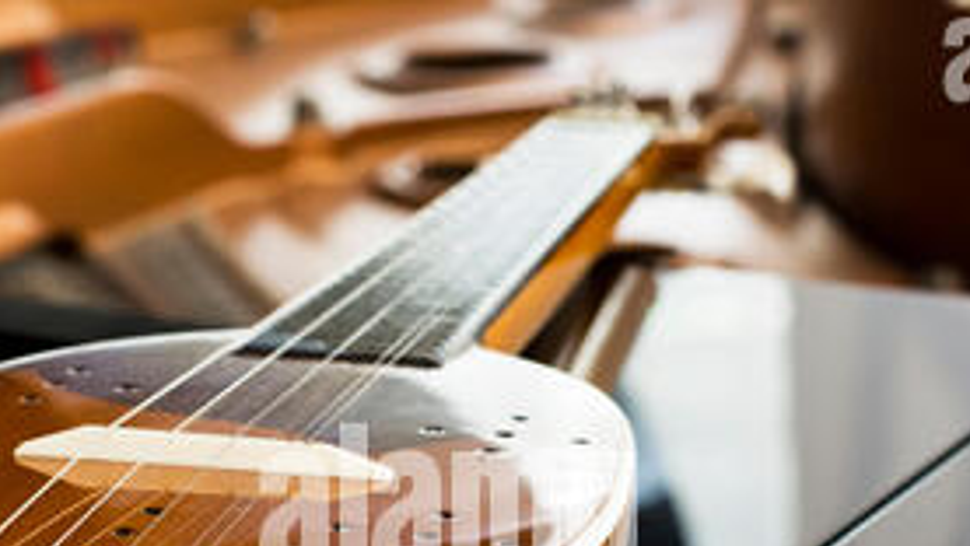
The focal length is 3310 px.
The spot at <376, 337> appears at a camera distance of 120 centimeters.
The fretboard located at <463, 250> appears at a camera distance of 130 centimeters.
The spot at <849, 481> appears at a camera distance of 123 centimeters.
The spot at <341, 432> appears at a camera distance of 111 centimeters.
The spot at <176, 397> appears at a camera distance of 116 centimeters.
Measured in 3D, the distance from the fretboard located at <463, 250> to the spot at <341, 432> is 21 centimeters.
